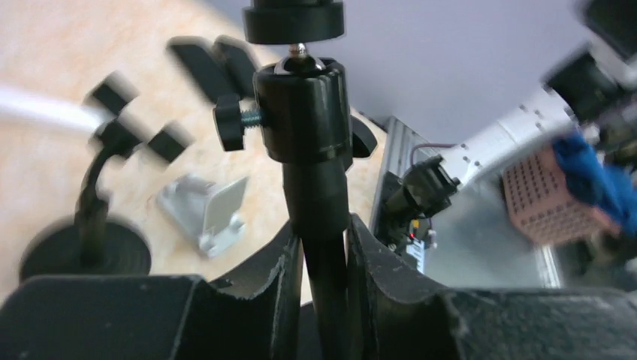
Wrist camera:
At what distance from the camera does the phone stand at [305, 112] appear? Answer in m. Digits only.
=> 0.091
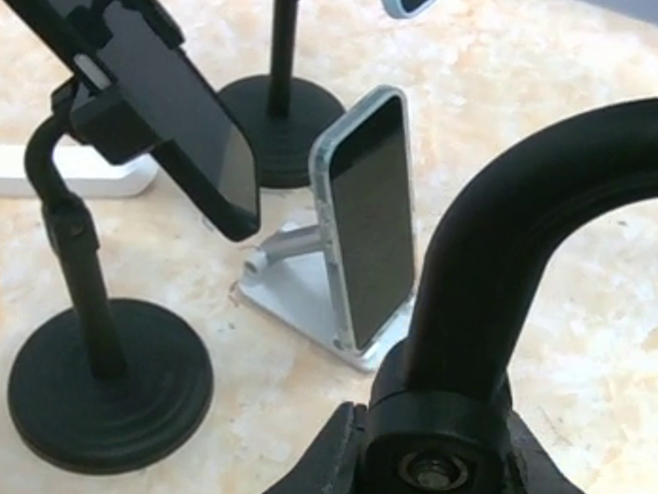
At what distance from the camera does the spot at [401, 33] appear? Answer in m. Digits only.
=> 0.741
